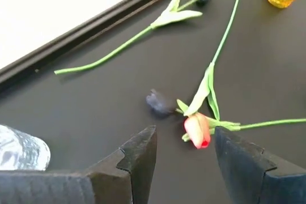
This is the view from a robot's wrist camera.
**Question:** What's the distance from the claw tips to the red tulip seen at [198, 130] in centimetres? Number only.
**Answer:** 14.6

